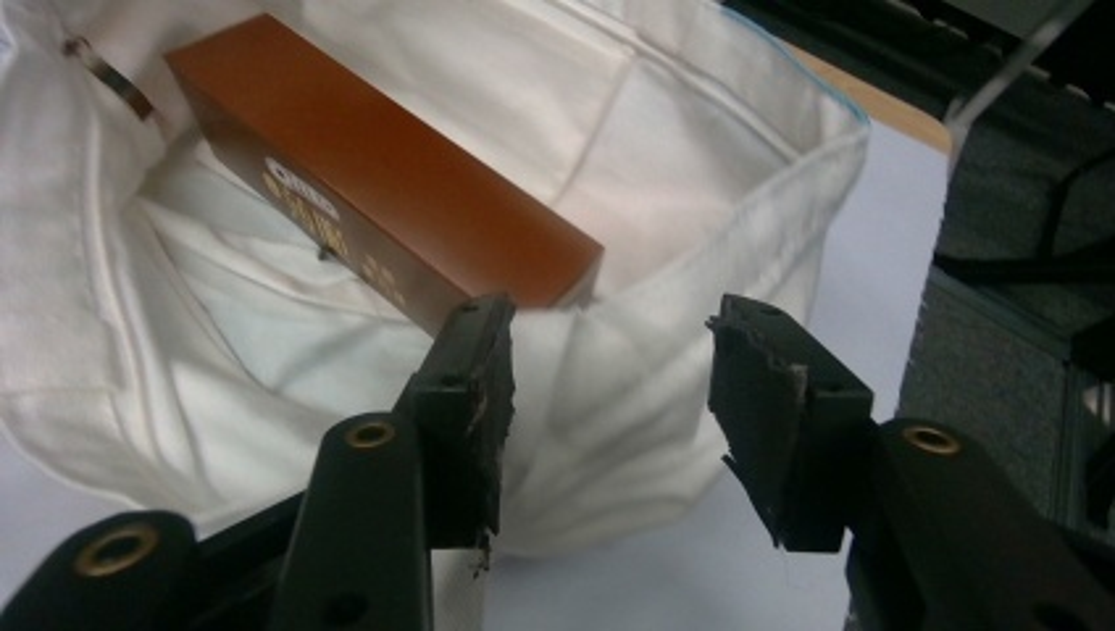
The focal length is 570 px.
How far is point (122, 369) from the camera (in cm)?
16.8
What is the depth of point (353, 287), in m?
0.241
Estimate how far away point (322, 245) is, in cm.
24.9
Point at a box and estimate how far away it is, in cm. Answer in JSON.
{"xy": [419, 216], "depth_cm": 19.8}
